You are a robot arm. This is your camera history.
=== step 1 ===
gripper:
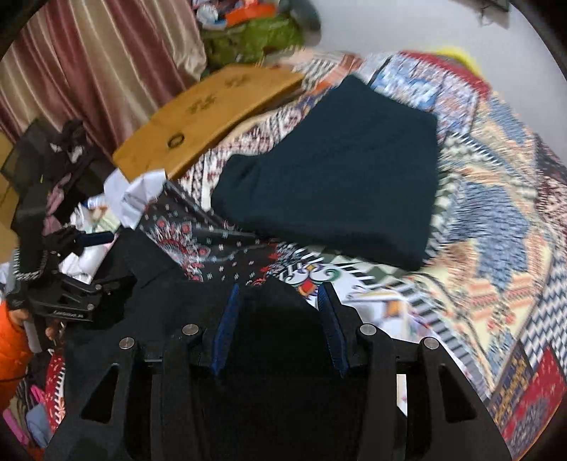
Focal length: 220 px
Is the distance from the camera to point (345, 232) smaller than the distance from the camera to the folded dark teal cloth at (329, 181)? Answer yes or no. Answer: Yes.
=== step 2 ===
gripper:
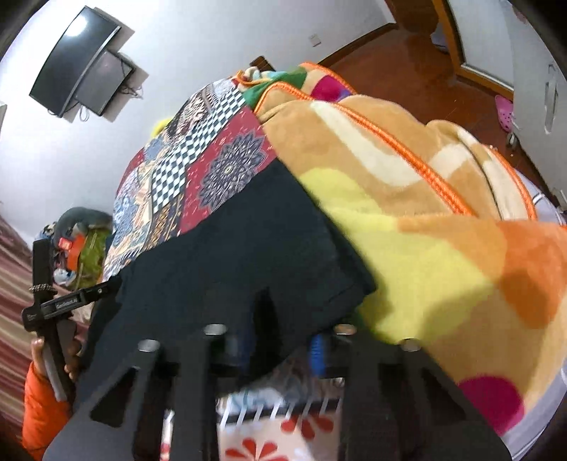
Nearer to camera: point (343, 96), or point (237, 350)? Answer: Point (237, 350).
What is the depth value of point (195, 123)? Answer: Approximately 42.9 centimeters.
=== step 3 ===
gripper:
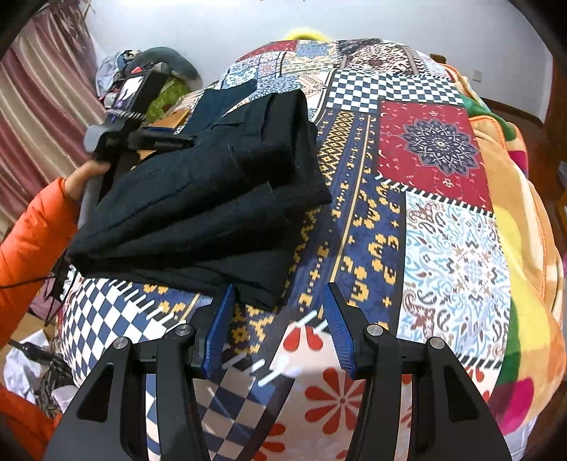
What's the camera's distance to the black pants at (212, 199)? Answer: Approximately 11.0 centimeters.
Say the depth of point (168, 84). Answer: Approximately 119.7 centimeters.
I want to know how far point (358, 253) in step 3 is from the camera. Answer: Approximately 14.4 centimeters.
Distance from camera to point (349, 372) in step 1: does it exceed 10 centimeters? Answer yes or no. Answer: No.
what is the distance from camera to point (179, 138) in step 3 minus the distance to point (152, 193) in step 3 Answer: Approximately 11.4 centimeters.
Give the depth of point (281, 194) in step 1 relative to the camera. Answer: Approximately 23.4 centimeters.
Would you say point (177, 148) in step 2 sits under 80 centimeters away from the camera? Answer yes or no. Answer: Yes.
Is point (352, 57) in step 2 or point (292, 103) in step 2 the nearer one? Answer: Point (292, 103) in step 2.
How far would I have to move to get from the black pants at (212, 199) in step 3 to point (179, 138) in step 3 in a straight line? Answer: Approximately 17.3 centimeters.
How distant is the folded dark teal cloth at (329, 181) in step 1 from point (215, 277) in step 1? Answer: Approximately 16.4 centimeters.
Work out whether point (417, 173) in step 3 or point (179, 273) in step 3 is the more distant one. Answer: Point (417, 173) in step 3.
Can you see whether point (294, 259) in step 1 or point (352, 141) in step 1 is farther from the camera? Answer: Point (352, 141) in step 1.
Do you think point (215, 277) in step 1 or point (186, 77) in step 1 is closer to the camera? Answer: Point (215, 277) in step 1.
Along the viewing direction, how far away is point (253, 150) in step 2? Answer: Approximately 26.4 centimeters.
